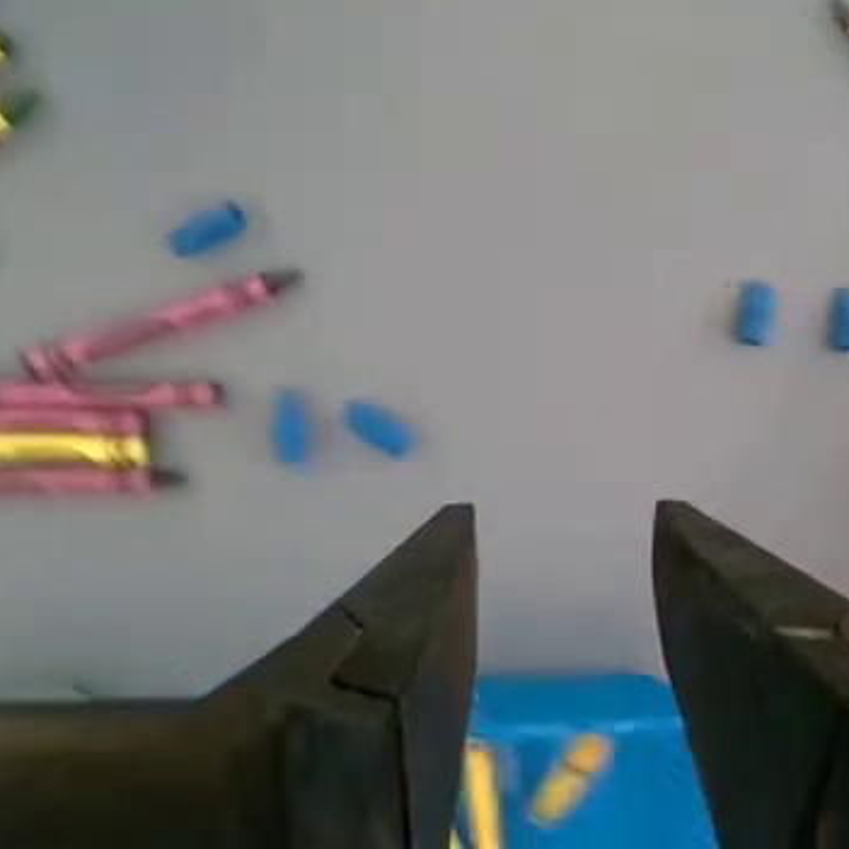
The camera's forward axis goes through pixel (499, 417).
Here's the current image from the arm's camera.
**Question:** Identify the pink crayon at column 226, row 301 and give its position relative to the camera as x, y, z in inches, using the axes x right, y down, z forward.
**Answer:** (-3.5, -1.4, 10.1)

